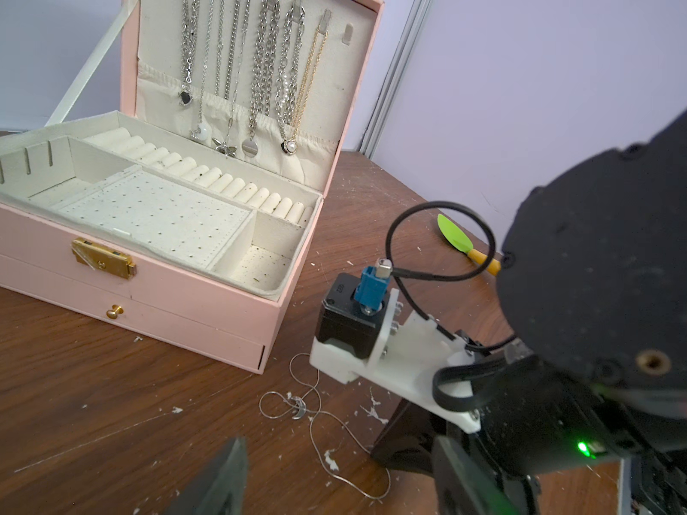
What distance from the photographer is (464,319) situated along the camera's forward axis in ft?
1.269

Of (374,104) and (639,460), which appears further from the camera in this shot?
(374,104)

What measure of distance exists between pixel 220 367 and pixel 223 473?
0.166 meters

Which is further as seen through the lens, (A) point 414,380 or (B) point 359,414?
(B) point 359,414

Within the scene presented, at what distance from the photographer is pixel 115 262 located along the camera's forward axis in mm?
180

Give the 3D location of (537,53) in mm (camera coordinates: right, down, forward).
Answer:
(366, -360, 578)

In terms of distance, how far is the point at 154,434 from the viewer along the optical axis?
173 mm

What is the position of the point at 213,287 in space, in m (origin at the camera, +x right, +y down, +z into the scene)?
(-0.086, 0.019, 0.188)

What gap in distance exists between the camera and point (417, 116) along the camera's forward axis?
738 mm

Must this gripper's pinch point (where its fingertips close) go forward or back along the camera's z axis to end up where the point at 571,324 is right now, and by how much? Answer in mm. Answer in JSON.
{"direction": "back", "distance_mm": 18}

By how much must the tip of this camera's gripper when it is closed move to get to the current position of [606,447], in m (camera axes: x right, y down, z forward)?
(0.107, 0.015, 0.021)

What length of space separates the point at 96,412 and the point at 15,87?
46.8 cm

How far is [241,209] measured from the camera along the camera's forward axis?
0.284 meters

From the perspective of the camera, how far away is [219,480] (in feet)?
0.223

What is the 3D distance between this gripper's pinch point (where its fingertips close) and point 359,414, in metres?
0.153

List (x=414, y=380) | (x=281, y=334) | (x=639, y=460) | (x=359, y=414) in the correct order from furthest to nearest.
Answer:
1. (x=639, y=460)
2. (x=281, y=334)
3. (x=359, y=414)
4. (x=414, y=380)

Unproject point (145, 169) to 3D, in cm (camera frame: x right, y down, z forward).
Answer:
(-18.8, -7.7, 27.5)

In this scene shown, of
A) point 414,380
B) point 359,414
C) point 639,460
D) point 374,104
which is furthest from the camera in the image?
point 374,104

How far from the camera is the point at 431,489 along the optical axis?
20.5 cm

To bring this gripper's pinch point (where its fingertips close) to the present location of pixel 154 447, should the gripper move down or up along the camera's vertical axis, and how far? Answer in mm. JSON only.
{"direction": "down", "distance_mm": 53}

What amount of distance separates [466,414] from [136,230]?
24.3cm

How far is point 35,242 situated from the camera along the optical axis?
0.181 m

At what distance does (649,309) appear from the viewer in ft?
0.209

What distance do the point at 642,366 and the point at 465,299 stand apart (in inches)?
15.02

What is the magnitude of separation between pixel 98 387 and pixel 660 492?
1.639ft

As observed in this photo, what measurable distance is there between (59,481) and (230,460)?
0.152 metres

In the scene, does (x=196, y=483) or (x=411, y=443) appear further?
(x=411, y=443)
